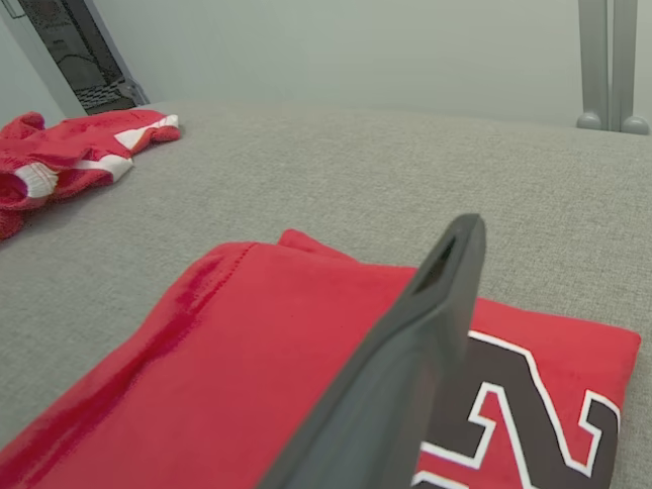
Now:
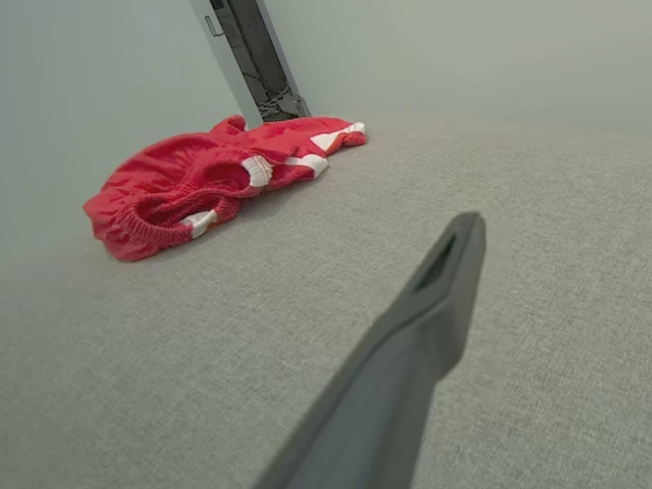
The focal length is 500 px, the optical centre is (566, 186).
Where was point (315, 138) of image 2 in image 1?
[120, 136]
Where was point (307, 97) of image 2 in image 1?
[141, 82]
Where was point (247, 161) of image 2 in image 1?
[22, 169]
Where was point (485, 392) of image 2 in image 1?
hidden
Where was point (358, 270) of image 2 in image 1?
[148, 283]
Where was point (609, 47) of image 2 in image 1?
[465, 24]
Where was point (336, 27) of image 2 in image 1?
[168, 2]
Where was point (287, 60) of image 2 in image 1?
[116, 39]
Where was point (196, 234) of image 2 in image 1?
out of view
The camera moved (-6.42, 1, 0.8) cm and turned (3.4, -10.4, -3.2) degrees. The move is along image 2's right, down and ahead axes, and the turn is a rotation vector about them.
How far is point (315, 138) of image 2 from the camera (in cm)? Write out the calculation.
In image 1: (120, 136)
Lens distortion: too large to triangulate
Depth by eye: about 50.7 cm
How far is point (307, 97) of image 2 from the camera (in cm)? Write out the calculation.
In image 1: (141, 82)
Lens distortion: too large to triangulate
Depth by eye: about 114.2 cm
